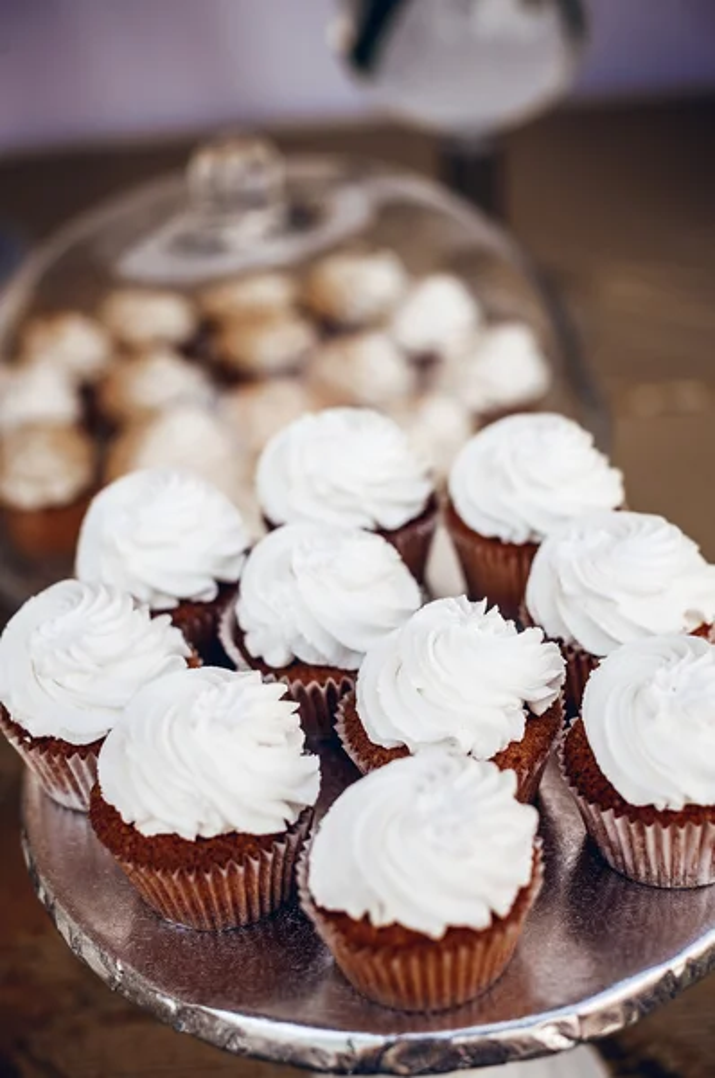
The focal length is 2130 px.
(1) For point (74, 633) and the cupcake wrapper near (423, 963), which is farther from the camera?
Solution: Point (74, 633)
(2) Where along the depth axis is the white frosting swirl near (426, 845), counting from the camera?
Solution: 60.6 centimetres
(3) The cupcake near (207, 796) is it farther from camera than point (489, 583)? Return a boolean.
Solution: False
